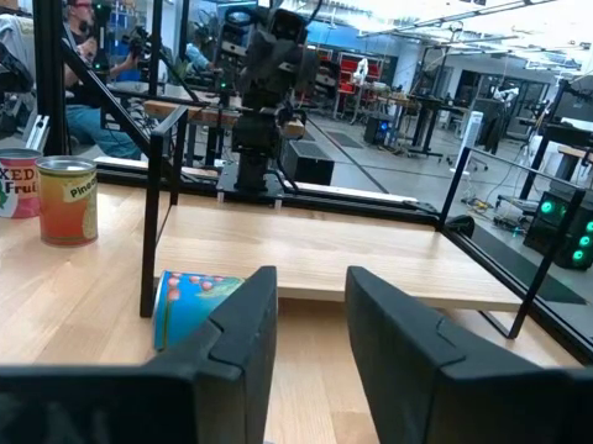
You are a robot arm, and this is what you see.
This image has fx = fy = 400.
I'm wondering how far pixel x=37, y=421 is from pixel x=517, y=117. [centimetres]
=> about 458.0 centimetres
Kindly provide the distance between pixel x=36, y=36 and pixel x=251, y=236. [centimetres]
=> about 50.3 centimetres
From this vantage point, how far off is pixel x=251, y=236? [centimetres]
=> about 49.7 centimetres
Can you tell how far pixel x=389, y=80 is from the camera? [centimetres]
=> about 423.7 centimetres
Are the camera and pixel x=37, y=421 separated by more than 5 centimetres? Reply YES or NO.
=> NO
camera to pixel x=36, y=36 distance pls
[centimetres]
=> about 63.1 centimetres
